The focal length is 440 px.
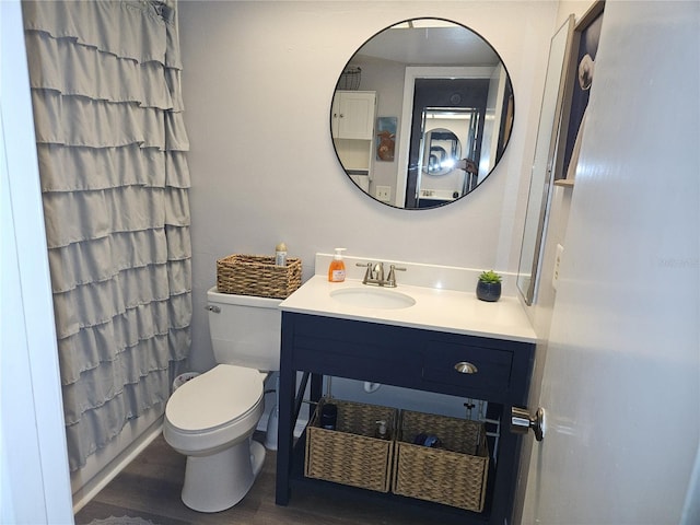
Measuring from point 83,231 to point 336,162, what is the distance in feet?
3.49

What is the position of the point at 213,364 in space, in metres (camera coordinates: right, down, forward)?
(-0.73, 0.55, 2.38)

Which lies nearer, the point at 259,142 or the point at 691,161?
the point at 691,161

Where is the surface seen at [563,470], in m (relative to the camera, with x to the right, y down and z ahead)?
(0.34, 0.33, 0.71)

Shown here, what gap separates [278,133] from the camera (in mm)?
2078

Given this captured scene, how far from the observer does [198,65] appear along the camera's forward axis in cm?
209

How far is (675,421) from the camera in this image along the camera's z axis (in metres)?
0.41

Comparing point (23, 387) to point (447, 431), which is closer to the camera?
point (23, 387)

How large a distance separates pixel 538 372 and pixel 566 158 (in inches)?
26.9

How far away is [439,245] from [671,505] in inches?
64.6

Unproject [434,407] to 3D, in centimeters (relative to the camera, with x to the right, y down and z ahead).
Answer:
(41, 70, 213)

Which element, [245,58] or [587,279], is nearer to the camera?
[587,279]

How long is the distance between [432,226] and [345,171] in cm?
48

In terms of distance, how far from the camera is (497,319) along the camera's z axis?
1.65 meters

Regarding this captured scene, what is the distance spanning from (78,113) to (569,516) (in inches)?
69.4

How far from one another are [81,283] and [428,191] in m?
1.43

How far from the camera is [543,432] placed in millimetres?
853

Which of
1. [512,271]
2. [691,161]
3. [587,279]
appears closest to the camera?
[691,161]

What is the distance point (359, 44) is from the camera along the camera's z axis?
75.7 inches

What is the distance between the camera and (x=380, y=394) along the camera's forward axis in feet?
7.18

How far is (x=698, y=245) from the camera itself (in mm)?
396

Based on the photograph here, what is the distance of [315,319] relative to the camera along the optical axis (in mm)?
1657

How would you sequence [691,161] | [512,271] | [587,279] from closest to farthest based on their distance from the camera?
[691,161] → [587,279] → [512,271]
